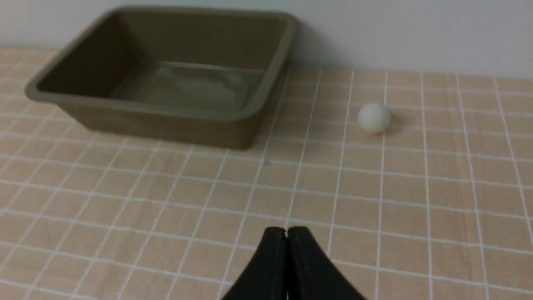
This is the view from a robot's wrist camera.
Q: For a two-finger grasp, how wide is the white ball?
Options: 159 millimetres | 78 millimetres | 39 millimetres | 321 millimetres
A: 39 millimetres
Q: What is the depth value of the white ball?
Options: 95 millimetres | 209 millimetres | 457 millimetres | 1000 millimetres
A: 457 millimetres
